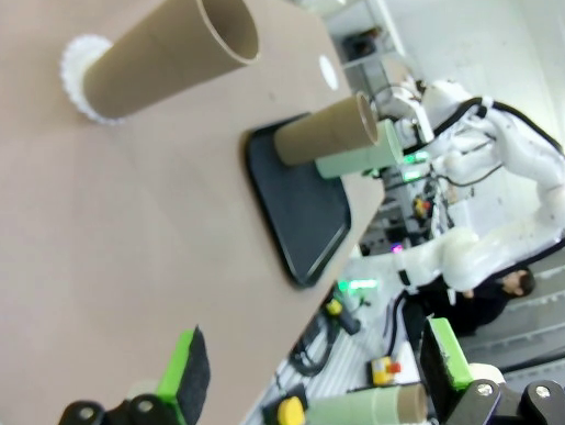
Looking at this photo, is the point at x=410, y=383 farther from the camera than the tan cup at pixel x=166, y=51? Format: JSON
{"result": true}
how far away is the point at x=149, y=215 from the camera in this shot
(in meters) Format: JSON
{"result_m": 0.387}
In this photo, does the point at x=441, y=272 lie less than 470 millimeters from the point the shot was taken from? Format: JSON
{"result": false}
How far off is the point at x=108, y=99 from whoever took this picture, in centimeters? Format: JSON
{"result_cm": 33.2}
